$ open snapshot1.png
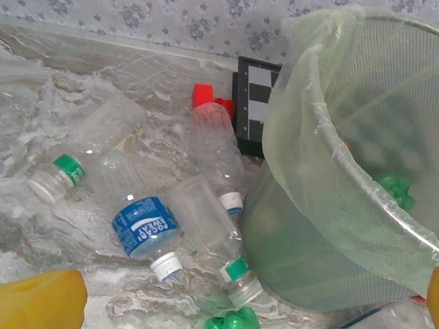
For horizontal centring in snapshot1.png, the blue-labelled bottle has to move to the right.
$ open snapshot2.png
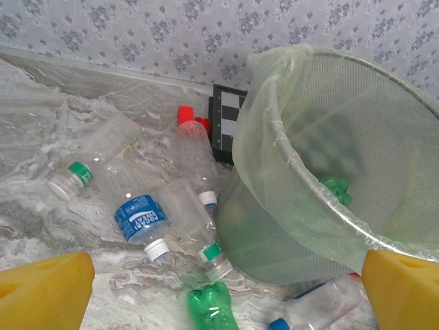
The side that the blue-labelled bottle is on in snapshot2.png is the left.
